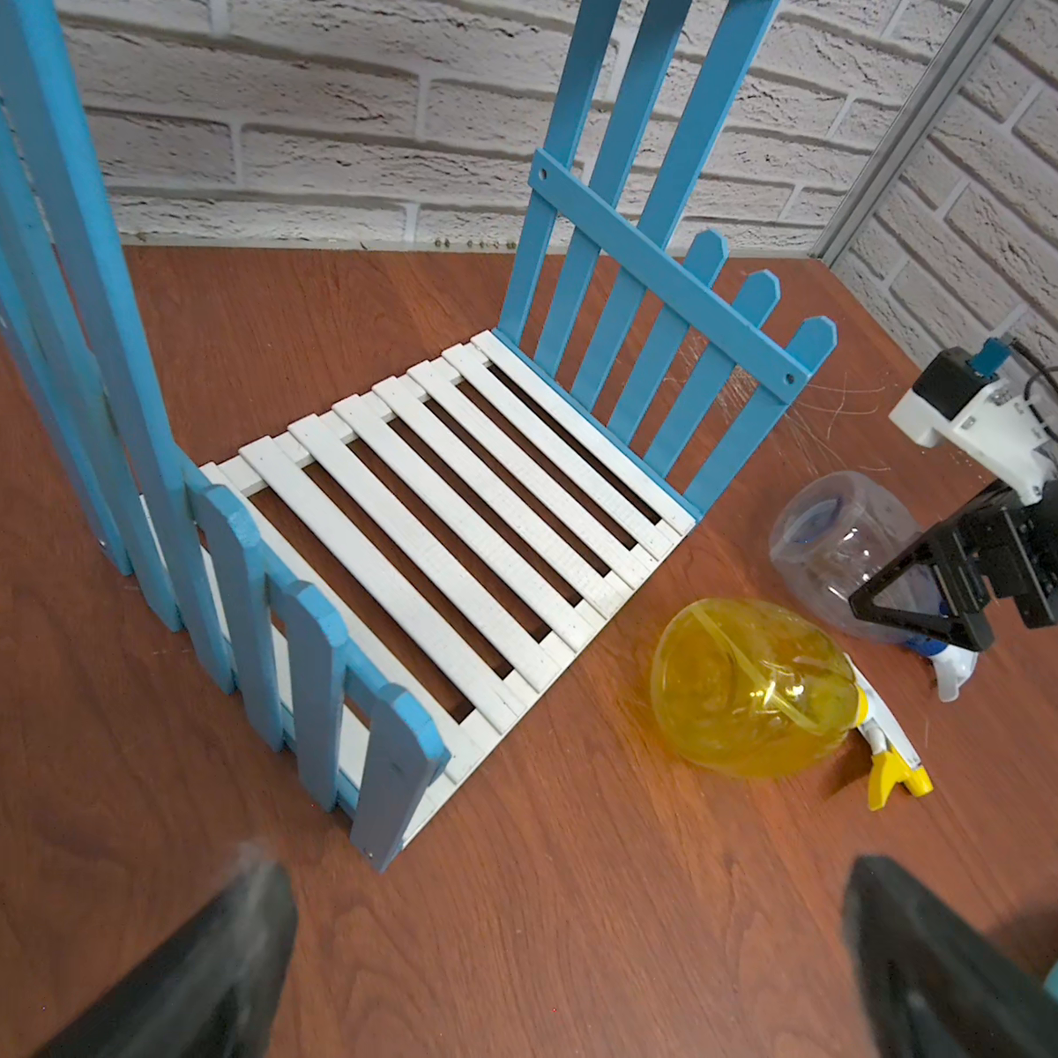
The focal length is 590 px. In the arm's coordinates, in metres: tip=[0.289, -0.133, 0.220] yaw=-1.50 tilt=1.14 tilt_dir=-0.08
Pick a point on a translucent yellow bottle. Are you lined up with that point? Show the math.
Translucent yellow bottle: pixel (756, 692)
Where the gripper would land if lowered vertically: (425, 971)
Gap right in the picture: about 0.136 m
Gap up in the picture: about 0.104 m
Picture right, in the arm's axes = (cos(yaw), sin(yaw)) = (cos(-1.50), sin(-1.50)) = (0.071, -0.997)
Picture up, in the arm's axes = (-sin(yaw), cos(yaw)) = (0.997, 0.071)
Move = gap right * picture right + gap up * picture up = 0.136 * (0.071, -0.997) + 0.104 * (0.997, 0.071) = (0.113, -0.128) m
Goal = tip + move = (0.289, -0.133) + (0.113, -0.128) = (0.402, -0.261) m
Length of the move = sqrt(0.113^2 + (-0.128)^2) = 0.171 m
Lined up (within 0.02 m)? 0.171 >= 0.02, so no
